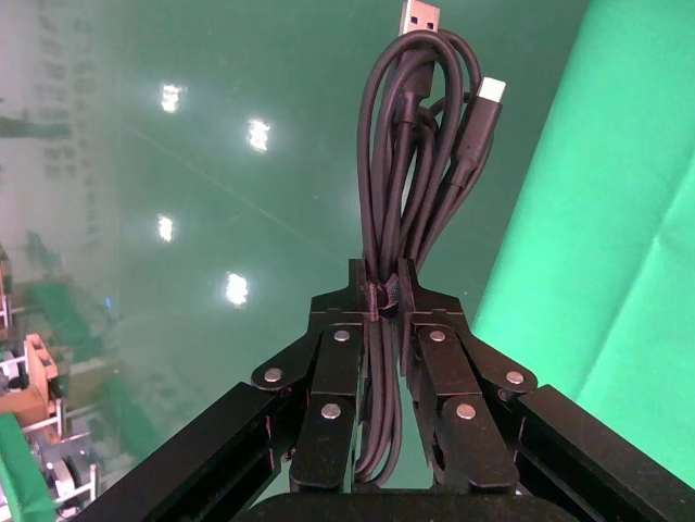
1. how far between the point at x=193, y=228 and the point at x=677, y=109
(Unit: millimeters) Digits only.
722
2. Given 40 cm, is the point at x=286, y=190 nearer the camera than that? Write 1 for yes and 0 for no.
0
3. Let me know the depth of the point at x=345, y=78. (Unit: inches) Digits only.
20.9
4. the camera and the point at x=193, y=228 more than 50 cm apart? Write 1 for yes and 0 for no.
1
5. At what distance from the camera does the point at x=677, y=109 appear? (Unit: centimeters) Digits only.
33.7
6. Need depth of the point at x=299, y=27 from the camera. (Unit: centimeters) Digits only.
56.4
